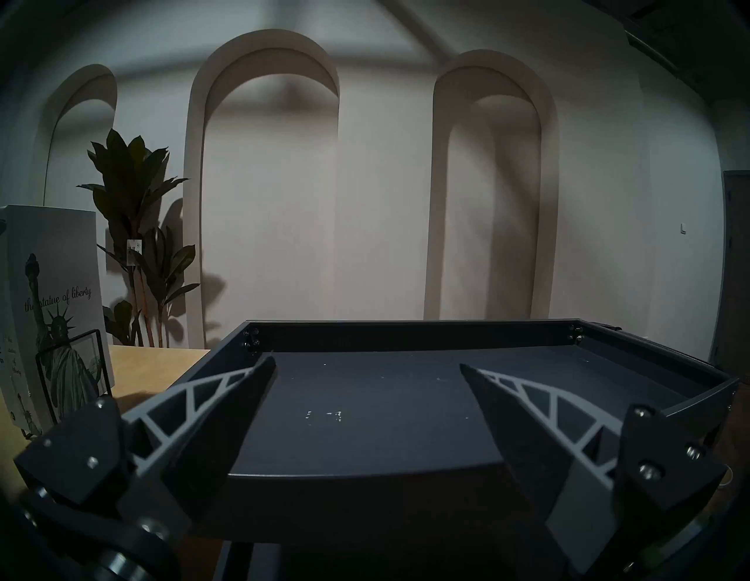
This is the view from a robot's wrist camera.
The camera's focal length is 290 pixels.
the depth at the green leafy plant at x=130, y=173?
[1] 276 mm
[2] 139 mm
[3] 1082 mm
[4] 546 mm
[3] 1082 mm
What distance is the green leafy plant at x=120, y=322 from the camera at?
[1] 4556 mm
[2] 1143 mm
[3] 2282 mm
[2] 1143 mm
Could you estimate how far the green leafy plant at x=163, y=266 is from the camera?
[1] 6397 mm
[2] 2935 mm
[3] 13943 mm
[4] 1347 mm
[4] 1347 mm
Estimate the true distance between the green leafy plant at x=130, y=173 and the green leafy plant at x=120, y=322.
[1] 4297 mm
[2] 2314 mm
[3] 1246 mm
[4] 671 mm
[4] 671 mm
